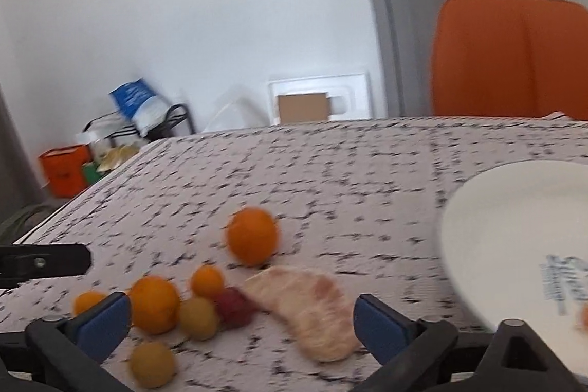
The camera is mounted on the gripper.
Query: One person says the small orange fruit at [251, 230] is left of the brown fruit at [151, 358] in the camera view; another says right. Which word did the correct person use: left or right?
Result: Right.
Query: In the camera image, which way does the gripper travel when it goes straight from the small orange fruit at [251, 230] over to the brown fruit at [151, 358]: right or left?
Result: Left.
